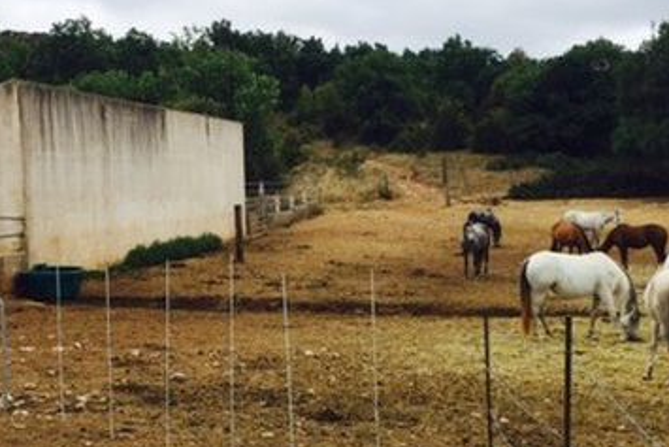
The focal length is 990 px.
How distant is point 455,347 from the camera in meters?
13.4

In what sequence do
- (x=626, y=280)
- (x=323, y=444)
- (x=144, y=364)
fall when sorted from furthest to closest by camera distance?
(x=626, y=280) → (x=144, y=364) → (x=323, y=444)

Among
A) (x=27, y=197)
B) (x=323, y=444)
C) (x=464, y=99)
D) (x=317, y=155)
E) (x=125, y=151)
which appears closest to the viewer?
(x=323, y=444)

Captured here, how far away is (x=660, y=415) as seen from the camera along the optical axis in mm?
9868

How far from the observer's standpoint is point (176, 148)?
27.8 meters

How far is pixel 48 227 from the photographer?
20.4 m

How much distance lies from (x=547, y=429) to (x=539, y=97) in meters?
55.4

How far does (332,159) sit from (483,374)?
4940cm

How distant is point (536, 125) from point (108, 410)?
54.3 m

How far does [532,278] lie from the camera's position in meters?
14.5

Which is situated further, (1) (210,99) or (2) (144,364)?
(1) (210,99)

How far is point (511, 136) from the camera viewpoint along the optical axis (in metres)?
61.9

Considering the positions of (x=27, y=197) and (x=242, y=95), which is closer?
(x=27, y=197)

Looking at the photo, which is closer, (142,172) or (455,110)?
(142,172)

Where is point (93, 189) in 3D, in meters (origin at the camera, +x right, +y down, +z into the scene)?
(-5.46, -0.76, 22.55)

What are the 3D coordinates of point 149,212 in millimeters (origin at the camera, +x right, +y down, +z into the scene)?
(-4770, -288, 25699)

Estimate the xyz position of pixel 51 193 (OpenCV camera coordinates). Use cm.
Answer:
(-586, -62, 2063)

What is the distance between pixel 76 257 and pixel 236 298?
4785 millimetres

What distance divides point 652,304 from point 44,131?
13267mm

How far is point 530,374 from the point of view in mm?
11691

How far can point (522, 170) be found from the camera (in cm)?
5708

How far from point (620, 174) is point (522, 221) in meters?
14.8

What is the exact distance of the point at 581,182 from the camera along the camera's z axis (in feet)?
168
